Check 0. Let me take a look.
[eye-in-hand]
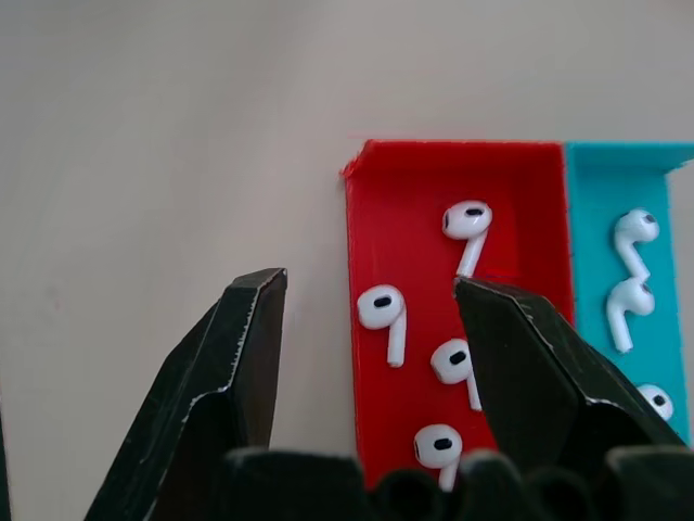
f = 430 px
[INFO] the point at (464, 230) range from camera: 15.4 centimeters.
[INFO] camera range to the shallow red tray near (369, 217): 15.4 centimeters.
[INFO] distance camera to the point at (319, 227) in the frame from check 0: 15.1 centimeters.
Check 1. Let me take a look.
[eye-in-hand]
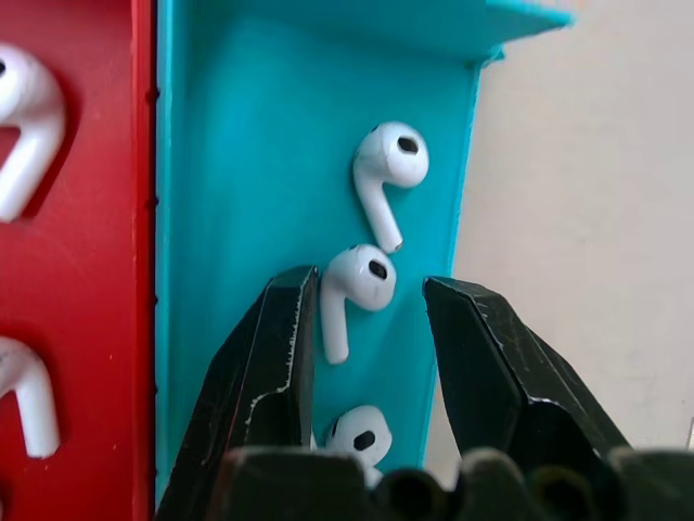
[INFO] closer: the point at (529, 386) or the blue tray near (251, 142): The point at (529, 386).
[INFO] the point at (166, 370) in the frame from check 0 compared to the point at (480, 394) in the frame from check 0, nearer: The point at (166, 370) in the frame from check 0.
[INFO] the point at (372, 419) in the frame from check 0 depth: 14.9 centimeters.
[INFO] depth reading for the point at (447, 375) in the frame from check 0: 14.8 centimeters.
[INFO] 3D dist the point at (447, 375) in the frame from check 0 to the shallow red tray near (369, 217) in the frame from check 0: 6.1 centimeters.
